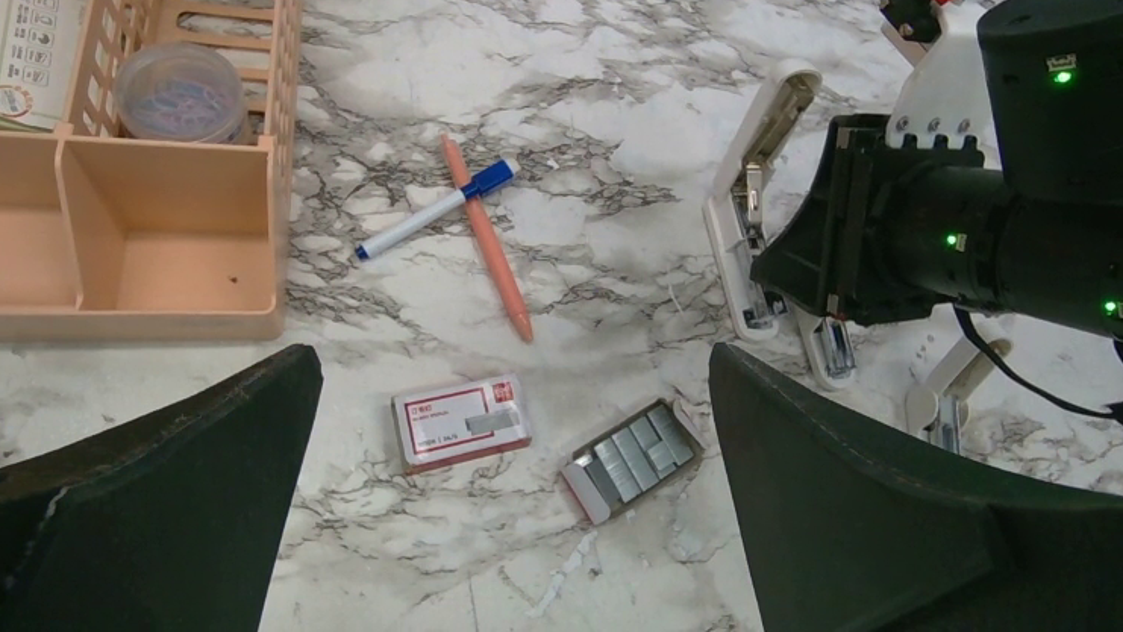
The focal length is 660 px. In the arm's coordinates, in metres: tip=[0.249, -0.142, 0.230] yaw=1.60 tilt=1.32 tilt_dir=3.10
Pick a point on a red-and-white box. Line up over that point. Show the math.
Red-and-white box: pixel (464, 423)
Going straight down, the gripper lands at: (414, 485)
Offset right in the image ≈ 0.022 m
Offset up in the image ≈ 0.029 m
Image right, in the arm's axes = (cos(yaw), sin(yaw)) = (cos(1.60), sin(1.60)) = (-0.029, 1.000)
Image up, in the arm's axes = (-sin(yaw), cos(yaw)) = (-1.000, -0.029)
Move = offset right · image right + offset up · image up = 0.022 · (-0.029, 1.000) + 0.029 · (-1.000, -0.029) = (-0.030, 0.021) m
New position = tip + move = (0.249, -0.142) + (-0.030, 0.021) = (0.219, -0.121) m
Distance to move = √((-0.030)² + 0.021²) = 0.037 m
Already lined up (within 0.02 m)? 0.037 ≥ 0.02, so no
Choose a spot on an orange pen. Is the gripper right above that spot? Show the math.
Orange pen: pixel (482, 226)
Going straight down, the gripper lands at: (414, 485)
Offset right in the image ≈ 0.027 m
Offset up in the image ≈ 0.149 m
Image right, in the arm's axes = (cos(yaw), sin(yaw)) = (cos(1.60), sin(1.60)) = (-0.029, 1.000)
Image up, in the arm's axes = (-sin(yaw), cos(yaw)) = (-1.000, -0.029)
Move = offset right · image right + offset up · image up = 0.027 · (-0.029, 1.000) + 0.149 · (-1.000, -0.029) = (-0.150, 0.023) m
New position = tip + move = (0.249, -0.142) + (-0.150, 0.023) = (0.099, -0.119) m
Distance to move = √((-0.150)² + 0.023²) = 0.152 m
Lined up (within 0.02 m)? 0.152 ≥ 0.02, so no
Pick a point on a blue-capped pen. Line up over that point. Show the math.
Blue-capped pen: pixel (496, 176)
Going straight down, the gripper lands at: (414, 485)
Offset right in the image ≈ 0.032 m
Offset up in the image ≈ 0.176 m
Image right, in the arm's axes = (cos(yaw), sin(yaw)) = (cos(1.60), sin(1.60)) = (-0.029, 1.000)
Image up, in the arm's axes = (-sin(yaw), cos(yaw)) = (-1.000, -0.029)
Move = offset right · image right + offset up · image up = 0.032 · (-0.029, 1.000) + 0.176 · (-1.000, -0.029) = (-0.177, 0.027) m
New position = tip + move = (0.249, -0.142) + (-0.177, 0.027) = (0.072, -0.115) m
Distance to move = √((-0.177)² + 0.027²) = 0.179 m
Already lined up (within 0.02 m)? 0.179 ≥ 0.02, so no
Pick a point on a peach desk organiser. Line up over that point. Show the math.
Peach desk organiser: pixel (81, 234)
Going straight down, the gripper lands at: (414, 485)
Offset right in the image ≈ -0.160 m
Offset up in the image ≈ 0.094 m
Image right, in the arm's axes = (cos(yaw), sin(yaw)) = (cos(1.60), sin(1.60)) = (-0.029, 1.000)
Image up, in the arm's axes = (-sin(yaw), cos(yaw)) = (-1.000, -0.029)
Move = offset right · image right + offset up · image up = -0.160 · (-0.029, 1.000) + 0.094 · (-1.000, -0.029) = (-0.089, -0.163) m
New position = tip + move = (0.249, -0.142) + (-0.089, -0.163) = (0.160, -0.305) m
Distance to move = √((-0.089)² + (-0.163)²) = 0.186 m
Already lined up (within 0.02 m)? 0.186 ≥ 0.02, so no
